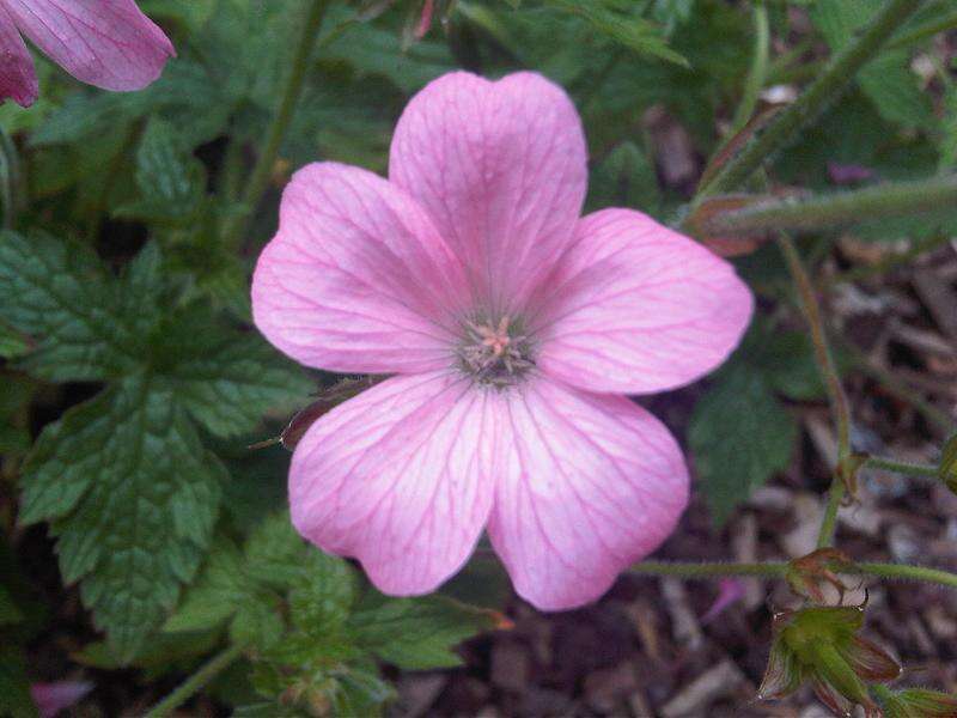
> What width must the gripper clear to close on the flower petal at (494,175)?
~1.3 cm.
> I want to know how far the green leaf at (126,503) is from the camera.
~13.8 cm.
> How distant is the green leaf at (126,503) from the plant stem at (828,383)?
~6.6 cm.
